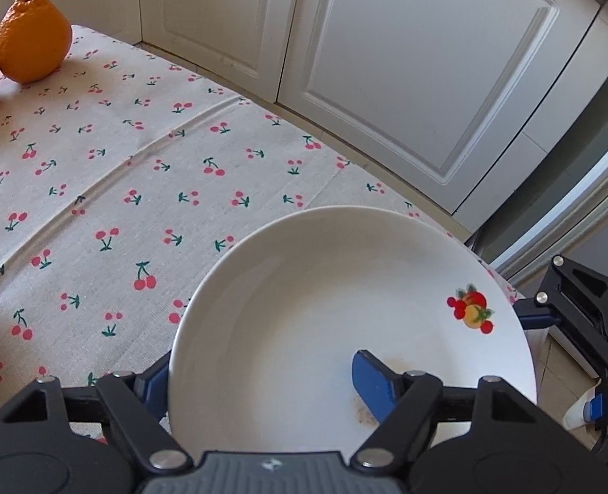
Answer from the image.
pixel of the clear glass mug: No clear glass mug in view.
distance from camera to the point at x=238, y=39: 33.9 inches.
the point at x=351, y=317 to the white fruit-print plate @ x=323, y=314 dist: 0.6 inches.
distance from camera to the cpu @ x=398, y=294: No cpu visible.
